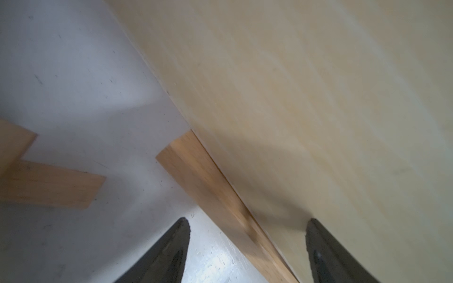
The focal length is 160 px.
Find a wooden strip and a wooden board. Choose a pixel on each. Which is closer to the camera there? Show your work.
Wooden strip: at (49, 178), depth ≈ 9.8 cm
Wooden board: at (309, 89), depth ≈ 6.1 cm
Comparison: 6.1 < 9.8
Closer to the camera: wooden board
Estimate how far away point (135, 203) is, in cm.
13.0
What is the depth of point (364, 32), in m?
0.049
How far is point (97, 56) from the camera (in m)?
0.138
